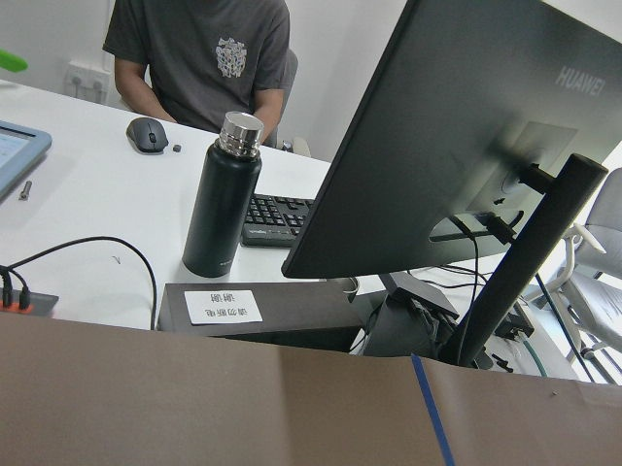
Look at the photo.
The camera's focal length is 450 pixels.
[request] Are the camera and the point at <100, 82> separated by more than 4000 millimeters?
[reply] nope
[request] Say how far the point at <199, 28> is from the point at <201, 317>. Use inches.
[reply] 38.2 inches
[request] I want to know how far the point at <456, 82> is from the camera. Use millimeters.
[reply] 380 millimeters
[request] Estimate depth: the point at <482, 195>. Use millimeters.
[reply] 527 millimeters
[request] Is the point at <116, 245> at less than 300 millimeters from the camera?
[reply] nope
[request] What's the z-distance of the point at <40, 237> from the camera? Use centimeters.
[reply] 59.0 centimeters
